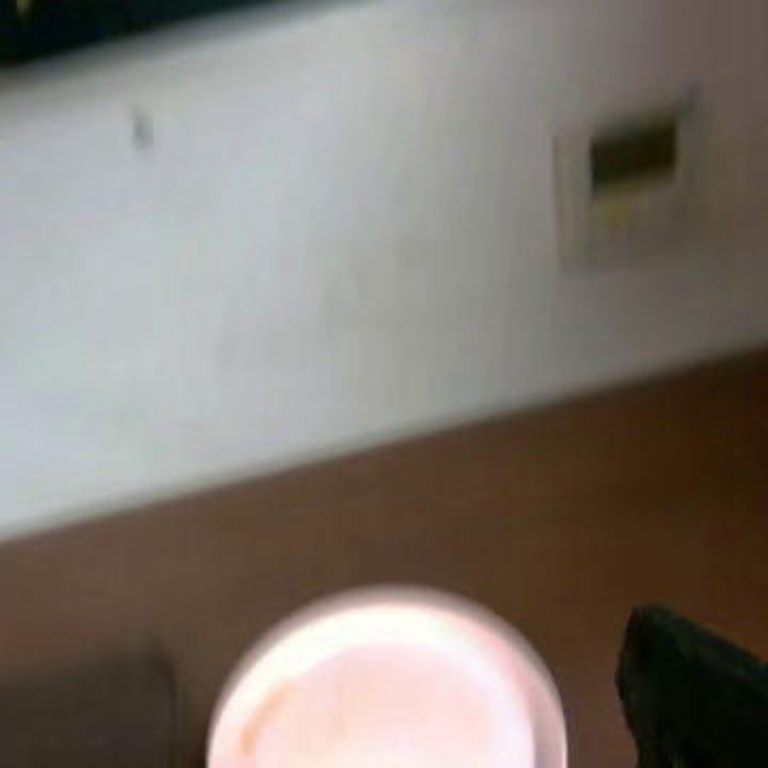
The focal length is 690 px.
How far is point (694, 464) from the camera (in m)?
0.564
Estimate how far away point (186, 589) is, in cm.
55.9
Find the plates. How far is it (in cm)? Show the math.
Position in the image: (387, 688)
Edges: (231, 676), (549, 676)
Size in pixels = 549 - 231 = 318 px
Real size: about 19.1 cm
Depth = focal length * real size / size in pixels = 690 * 19.1 / 318 = 41.4 cm
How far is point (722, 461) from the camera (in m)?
0.558
